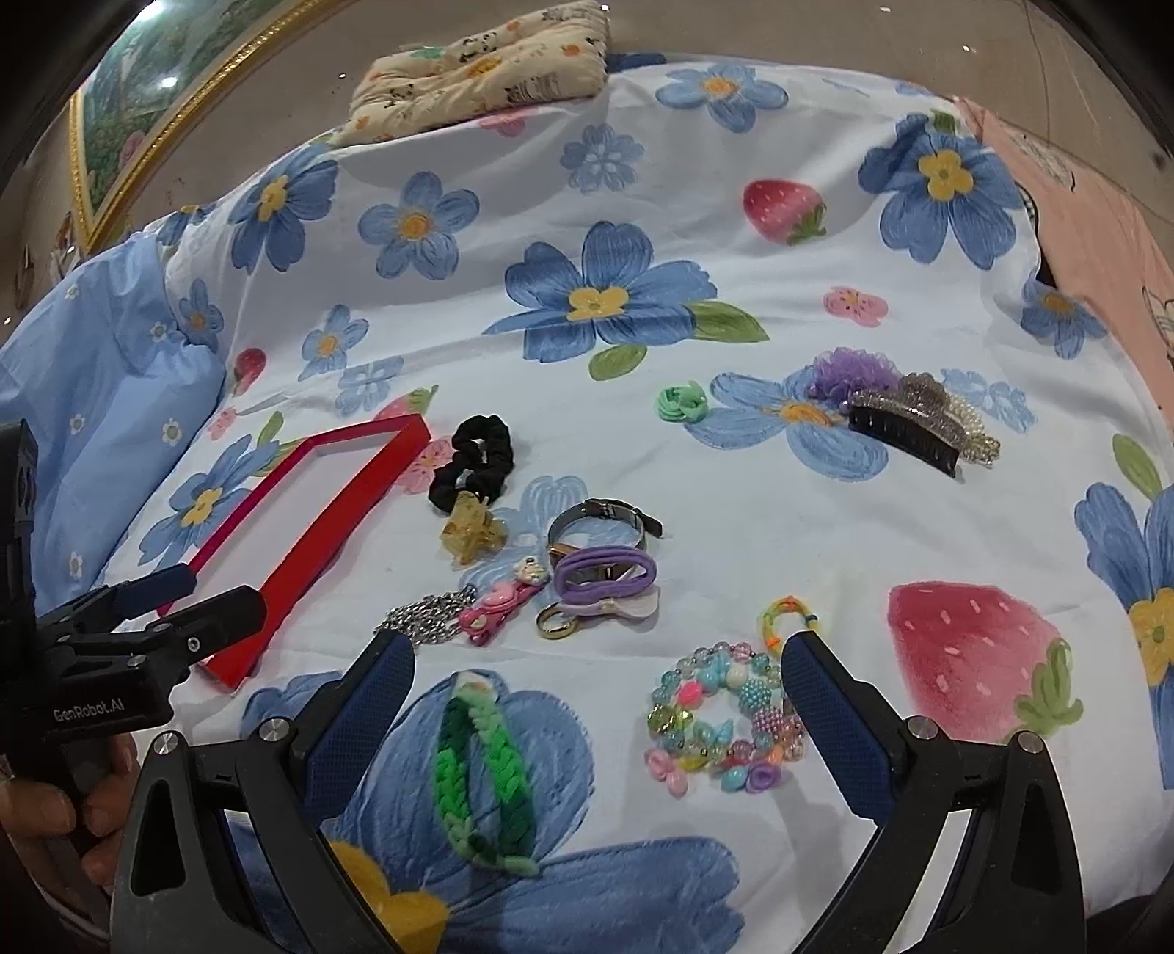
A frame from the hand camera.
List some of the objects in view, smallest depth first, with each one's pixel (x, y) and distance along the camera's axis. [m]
colorful bead bracelet: [685, 743], 0.156 m
green braided bracelet: [471, 708], 0.170 m
purple hair tie: [569, 591], 0.220 m
pink hair clip: [481, 621], 0.222 m
silver metal chain: [432, 619], 0.237 m
yellow claw clip: [472, 528], 0.268 m
purple hair tie: [837, 373], 0.300 m
green hair tie: [688, 403], 0.334 m
black scrunchie: [482, 446], 0.343 m

